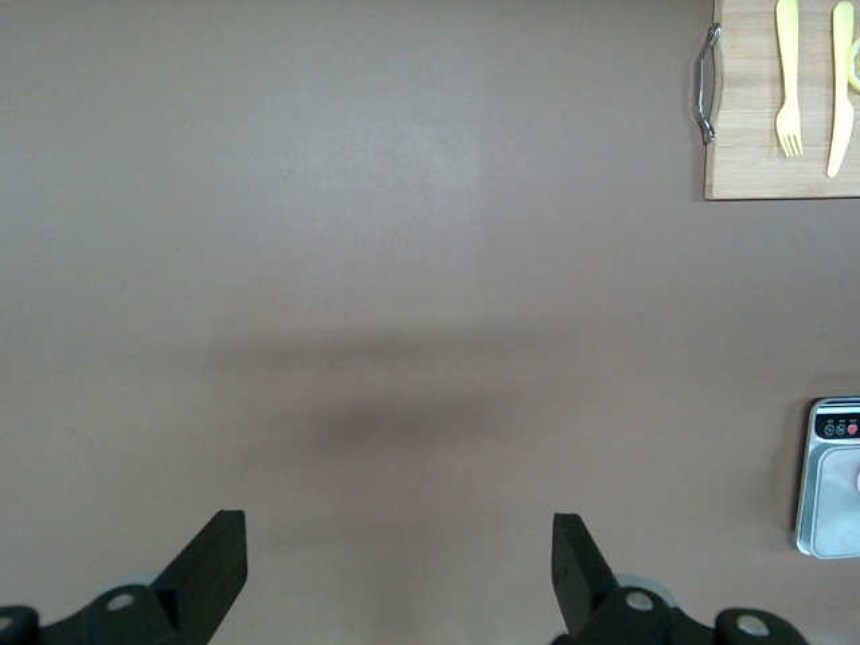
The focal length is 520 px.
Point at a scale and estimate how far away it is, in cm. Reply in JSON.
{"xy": [828, 507], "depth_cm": 61.9}
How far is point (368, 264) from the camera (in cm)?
55.7
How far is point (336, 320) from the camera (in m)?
0.565
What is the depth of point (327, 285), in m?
0.557
